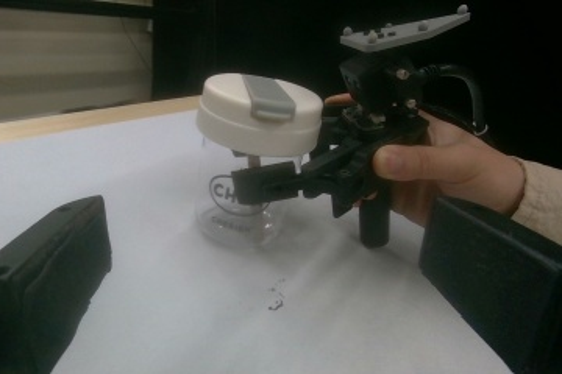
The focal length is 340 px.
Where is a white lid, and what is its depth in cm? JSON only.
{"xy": [261, 122], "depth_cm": 19.6}
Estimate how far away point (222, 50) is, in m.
1.514
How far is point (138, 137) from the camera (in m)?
0.403
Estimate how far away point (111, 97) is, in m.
1.784
